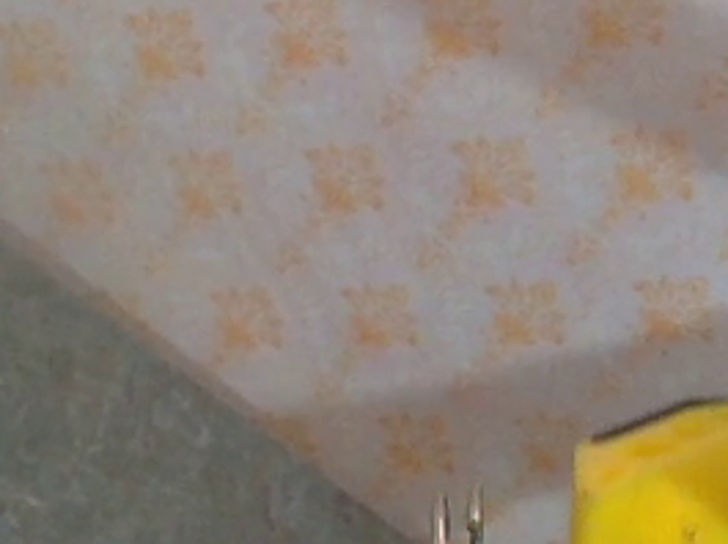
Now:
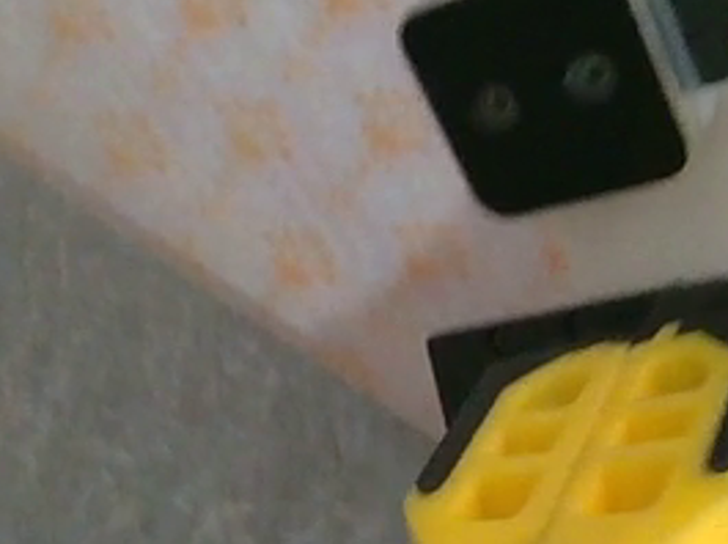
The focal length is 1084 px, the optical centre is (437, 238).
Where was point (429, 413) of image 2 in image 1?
[372, 487]
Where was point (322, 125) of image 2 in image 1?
[274, 179]
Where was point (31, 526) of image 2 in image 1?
out of view
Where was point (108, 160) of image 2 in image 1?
[56, 211]
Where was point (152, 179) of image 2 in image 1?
[99, 232]
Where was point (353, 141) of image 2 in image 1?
[304, 197]
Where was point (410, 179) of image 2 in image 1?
[361, 239]
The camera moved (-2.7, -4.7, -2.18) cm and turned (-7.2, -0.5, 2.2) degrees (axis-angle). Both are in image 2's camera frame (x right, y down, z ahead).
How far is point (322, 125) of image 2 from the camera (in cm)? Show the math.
Match in image 1: (274, 179)
Lens distortion: small
With the camera's turn undone = (274, 179) rotated by (7.2, 0.5, -2.2) degrees = (277, 47)
Shift in y = 47 - 125 = -78 px
Pixels from centre = 47 - 238 = -191 px
Depth = (focal length * move down - pixels from centre * move ahead) / shift = (1084 * (-4.7) - (-191) * (-2.18)) / (-78) = (-5094.8 - 416.38) / (-78) = -5511.18 / (-78) = 70.7 cm
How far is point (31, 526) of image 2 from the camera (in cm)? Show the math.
Match in image 1: out of view, so can't triangulate
Depth by eye: about 51.6 cm
